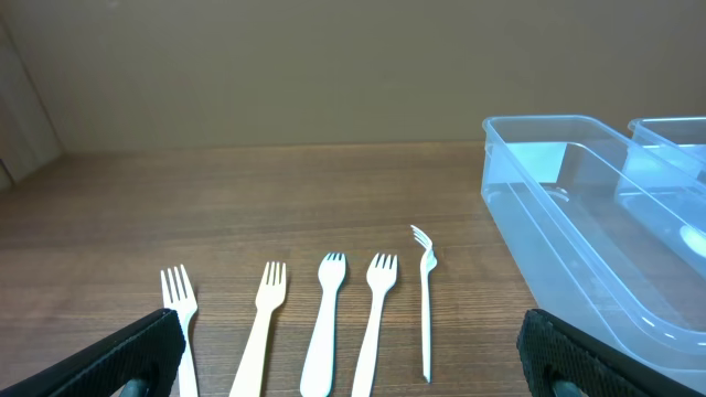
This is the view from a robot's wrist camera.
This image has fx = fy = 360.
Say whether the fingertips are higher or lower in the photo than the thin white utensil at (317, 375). The fingertips are higher in the photo.
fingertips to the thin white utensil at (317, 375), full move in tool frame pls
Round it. 3 cm left, 16 cm down and 11 cm forward, relative to the hand.
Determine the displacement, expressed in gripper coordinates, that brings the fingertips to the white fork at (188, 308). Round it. The hand-frame displacement from the fingertips to the white fork at (188, 308) is 15 cm left, 16 cm down and 17 cm forward.
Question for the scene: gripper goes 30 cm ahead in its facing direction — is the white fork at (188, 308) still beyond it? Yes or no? No
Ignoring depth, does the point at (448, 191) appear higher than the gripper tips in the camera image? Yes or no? Yes.
